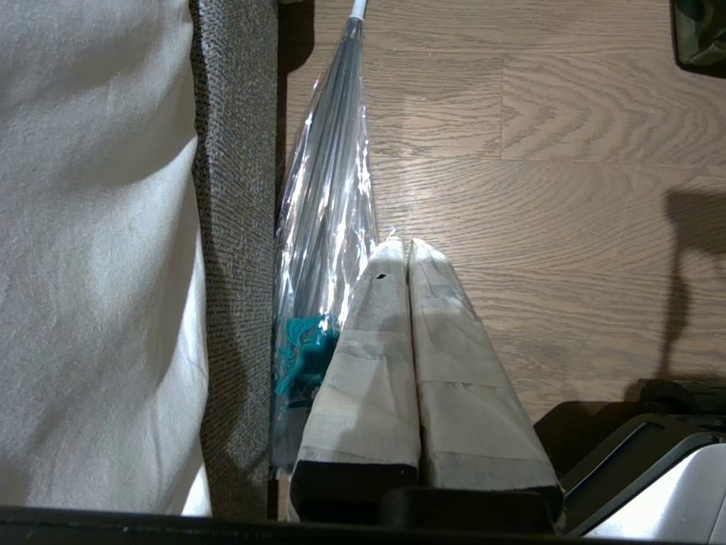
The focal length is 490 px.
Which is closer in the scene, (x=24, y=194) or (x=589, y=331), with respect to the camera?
(x=24, y=194)

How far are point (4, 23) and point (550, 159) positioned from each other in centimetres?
56.7

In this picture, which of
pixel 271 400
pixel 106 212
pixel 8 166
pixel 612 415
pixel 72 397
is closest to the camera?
pixel 8 166

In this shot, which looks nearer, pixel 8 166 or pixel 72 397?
pixel 8 166

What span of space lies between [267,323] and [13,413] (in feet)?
0.976

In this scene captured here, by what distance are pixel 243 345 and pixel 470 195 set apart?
354 mm

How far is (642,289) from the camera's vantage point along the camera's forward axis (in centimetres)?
58.9

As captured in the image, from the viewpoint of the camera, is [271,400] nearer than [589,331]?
Yes

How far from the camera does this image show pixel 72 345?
6.42 inches

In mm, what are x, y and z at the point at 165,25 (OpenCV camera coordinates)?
(-91, -113, 225)

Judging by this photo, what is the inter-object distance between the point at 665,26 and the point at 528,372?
448 mm

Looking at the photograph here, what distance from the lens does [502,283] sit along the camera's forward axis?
591 millimetres

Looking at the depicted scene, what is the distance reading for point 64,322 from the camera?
161 millimetres

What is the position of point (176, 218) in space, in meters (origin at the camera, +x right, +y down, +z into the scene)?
(-0.089, -0.026, 0.233)

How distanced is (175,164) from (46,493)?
14.9cm

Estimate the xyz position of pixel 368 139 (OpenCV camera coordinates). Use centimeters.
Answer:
(0.6, -15.9, 59.5)

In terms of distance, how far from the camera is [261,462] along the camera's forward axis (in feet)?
1.398

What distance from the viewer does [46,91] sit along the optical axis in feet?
0.508

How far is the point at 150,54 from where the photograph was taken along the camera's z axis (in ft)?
0.688

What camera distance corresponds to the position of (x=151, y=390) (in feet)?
0.726

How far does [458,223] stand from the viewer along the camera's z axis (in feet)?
1.950

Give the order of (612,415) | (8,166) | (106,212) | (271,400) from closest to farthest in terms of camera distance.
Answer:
(8,166)
(106,212)
(271,400)
(612,415)

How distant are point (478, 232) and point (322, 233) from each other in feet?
0.623
